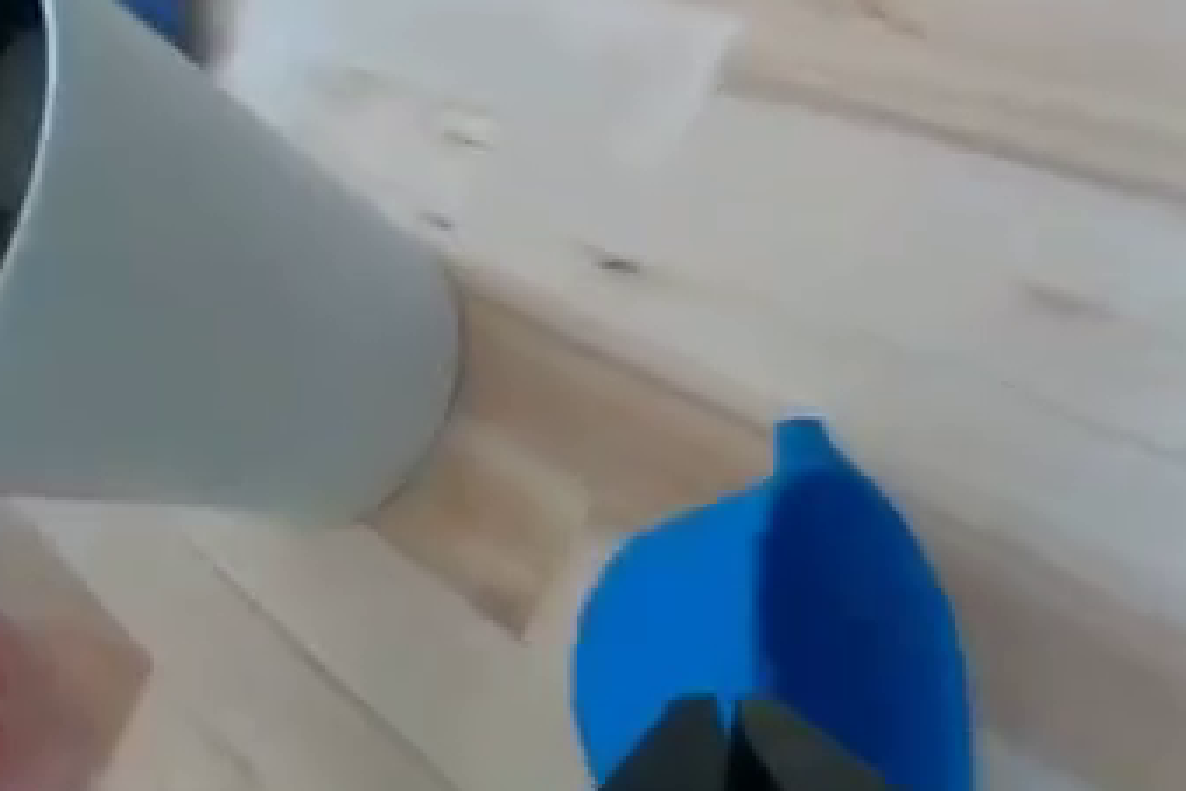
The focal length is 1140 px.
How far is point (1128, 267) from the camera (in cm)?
22.9
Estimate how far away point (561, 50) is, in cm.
33.4
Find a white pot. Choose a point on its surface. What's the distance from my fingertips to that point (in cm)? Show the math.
Where the fingertips would meet: at (730, 745), depth: about 10.9 cm
White pot: at (197, 355), depth: about 26.7 cm
Ahead = object depth - fingertip depth = 26.7 - 10.9 = 15.8 cm
Right of the fingertips: about -11.0 cm
Down from the fingertips: about -6.4 cm
Distance = sqrt(ahead^2 + right^2 + down^2) = sqrt(15.8^2 + (-11.0)^2 + (-6.4)^2) = 20.3 cm
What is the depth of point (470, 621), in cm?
31.6
